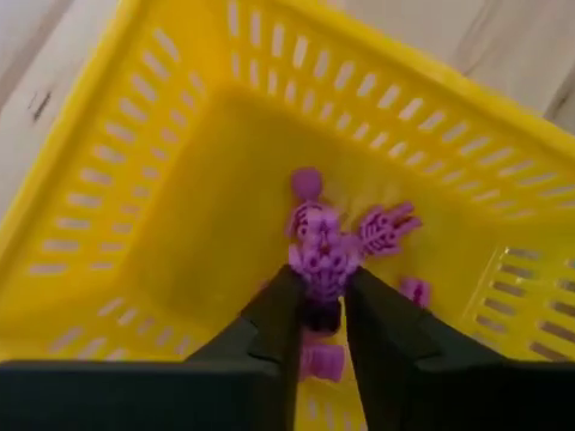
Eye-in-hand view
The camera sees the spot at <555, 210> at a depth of 11.6 centimetres.
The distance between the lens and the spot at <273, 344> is 6.3 centimetres.
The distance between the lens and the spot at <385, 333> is 7.0 centimetres.
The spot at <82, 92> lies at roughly 9.1 centimetres from the camera.
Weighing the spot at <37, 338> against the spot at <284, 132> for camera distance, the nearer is the spot at <37, 338>.
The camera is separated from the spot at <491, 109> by 9.1 centimetres.
